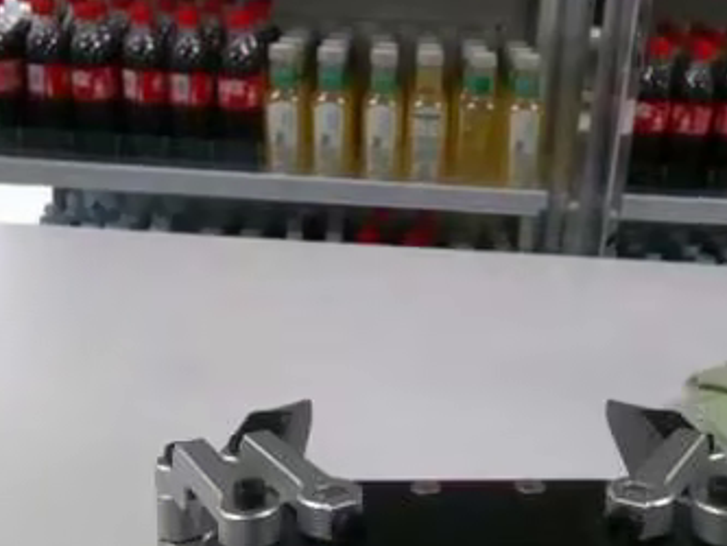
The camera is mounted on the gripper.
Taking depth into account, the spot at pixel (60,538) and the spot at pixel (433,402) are 8 inches apart.
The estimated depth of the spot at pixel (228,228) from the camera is 51 inches.
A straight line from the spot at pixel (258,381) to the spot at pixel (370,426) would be 3 inches long.
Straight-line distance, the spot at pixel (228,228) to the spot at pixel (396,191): 14 inches.
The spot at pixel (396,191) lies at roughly 43 inches from the camera.
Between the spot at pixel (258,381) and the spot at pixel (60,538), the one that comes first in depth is the spot at pixel (60,538).
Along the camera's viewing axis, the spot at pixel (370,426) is 15 inches out.
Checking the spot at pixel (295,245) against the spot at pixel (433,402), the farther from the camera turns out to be the spot at pixel (295,245).
